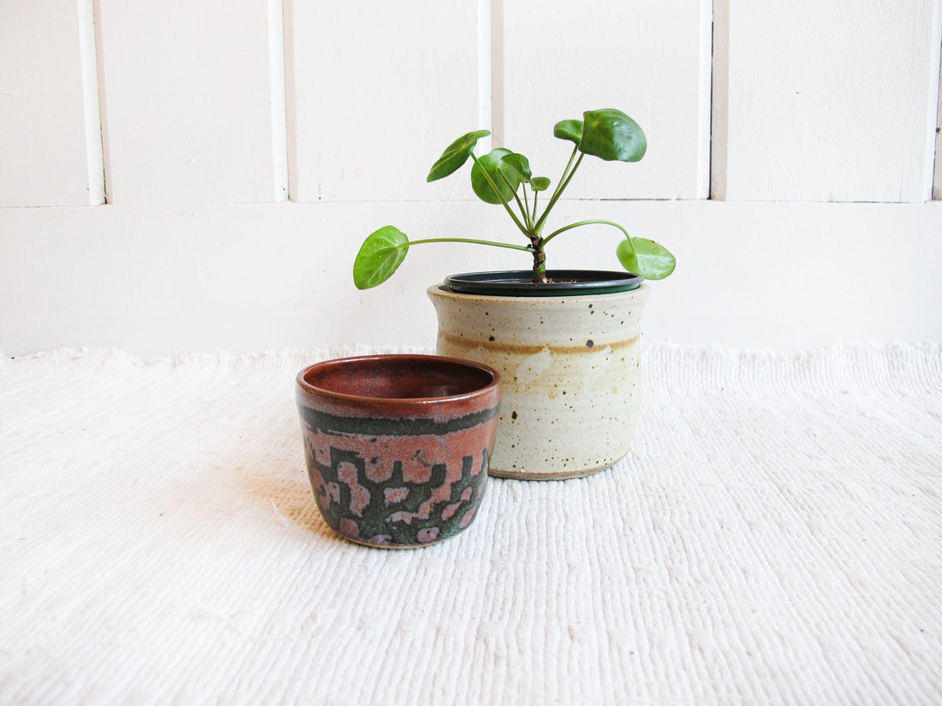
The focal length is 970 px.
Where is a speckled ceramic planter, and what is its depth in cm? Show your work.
Position in the image: (552, 375)
Edges: (441, 286), (623, 453)
Size in the image = √((623 - 441)² + (453 - 286)²) = 247 px
Real size ≈ 15.2 cm
Depth = focal length · real size / size in the image = 970 · 15.2 / 247 = 59.7 cm
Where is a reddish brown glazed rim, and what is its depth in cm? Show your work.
Position in the image: (398, 364)
Edges: (297, 377), (498, 379)
Size in the image = √((498 - 297)² + (379 - 377)²) = 201 px
Real size ≈ 11.4 cm
Depth = focal length · real size / size in the image = 970 · 11.4 / 201 = 55.0 cm
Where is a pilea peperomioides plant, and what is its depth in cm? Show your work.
Position in the image: (515, 187)
Edges: (365, 241), (641, 157)
Size in the image = √((641 - 365)² + (241 - 157)²) = 288 px
Real size ≈ 17.9 cm
Depth = focal length · real size / size in the image = 970 · 17.9 / 288 = 60.3 cm
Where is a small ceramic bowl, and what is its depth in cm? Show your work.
Position in the image: (398, 443)
Edges: (304, 453), (492, 436)
Size in the image = √((492 - 304)² + (453 - 436)²) = 189 px
Real size ≈ 9.7 cm
Depth = focal length · real size / size in the image = 970 · 9.7 / 189 = 49.8 cm
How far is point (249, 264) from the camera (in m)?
0.831
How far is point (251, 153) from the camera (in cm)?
81.5
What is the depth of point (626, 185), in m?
0.798
